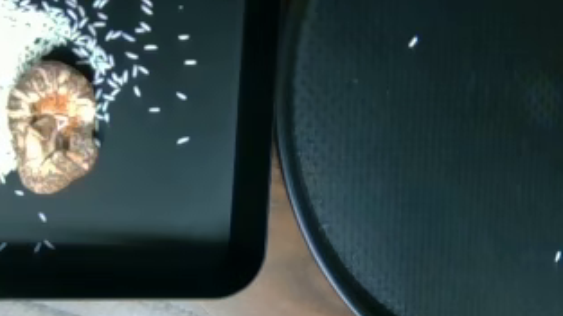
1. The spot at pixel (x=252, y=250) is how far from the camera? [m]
0.315 m
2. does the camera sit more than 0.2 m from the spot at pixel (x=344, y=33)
yes
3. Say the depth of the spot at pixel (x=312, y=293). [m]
0.349 m
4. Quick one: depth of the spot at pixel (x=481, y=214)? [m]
0.376 m
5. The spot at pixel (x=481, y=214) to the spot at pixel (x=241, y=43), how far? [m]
0.184 m
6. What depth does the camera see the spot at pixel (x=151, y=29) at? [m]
0.306 m
